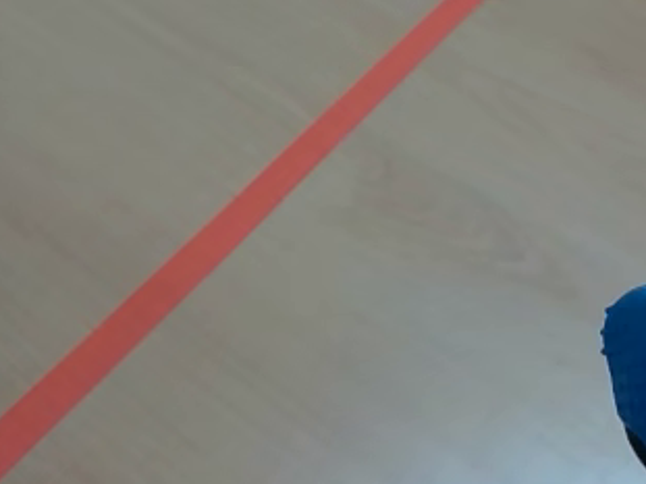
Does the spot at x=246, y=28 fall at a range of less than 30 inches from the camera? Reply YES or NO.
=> YES
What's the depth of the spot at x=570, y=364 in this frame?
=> 15.5 inches
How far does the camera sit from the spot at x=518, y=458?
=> 14.2 inches
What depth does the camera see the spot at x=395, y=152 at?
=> 18.4 inches
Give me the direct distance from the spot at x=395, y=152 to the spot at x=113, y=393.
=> 8.2 inches
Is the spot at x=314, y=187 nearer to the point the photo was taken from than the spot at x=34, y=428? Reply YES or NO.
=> NO
